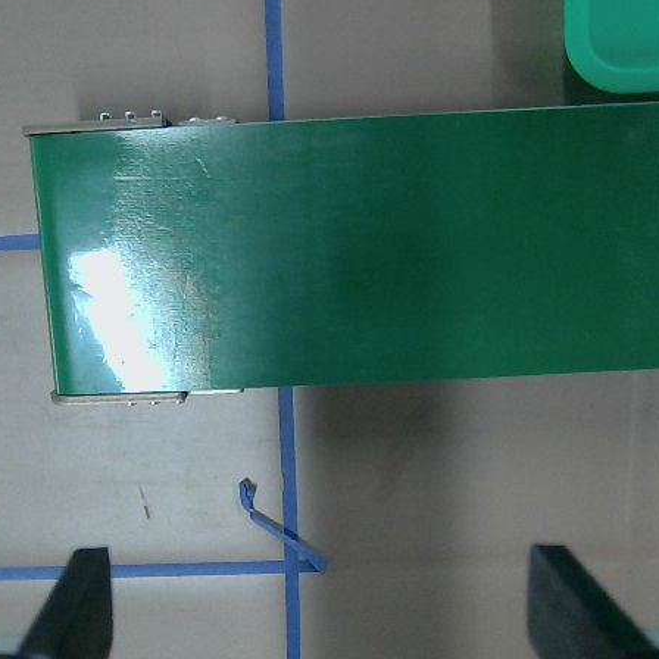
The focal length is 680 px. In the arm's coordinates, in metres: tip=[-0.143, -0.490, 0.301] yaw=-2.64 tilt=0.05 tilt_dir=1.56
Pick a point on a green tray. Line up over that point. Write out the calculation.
Green tray: pixel (650, 18)
Going straight down, the gripper lands at: (302, 348)
Offset right in the image ~ 0.223 m
Offset up in the image ~ 0.196 m
Image right, in the arm's axes = (cos(yaw), sin(yaw)) = (cos(-2.64), sin(-2.64)) = (-0.877, -0.481)
Image up, in the arm's axes = (-sin(yaw), cos(yaw)) = (0.481, -0.877)
Move = offset right * image right + offset up * image up = 0.223 * (-0.877, -0.481) + 0.196 * (0.481, -0.877) = (-0.101, -0.279) m
Goal = tip + move = (-0.143, -0.490) + (-0.101, -0.279) = (-0.244, -0.769) m
Length of the move = sqrt((-0.101)**2 + (-0.279)**2) = 0.297 m
Already lined up (within 0.02 m)? 0.297 >= 0.02, so no
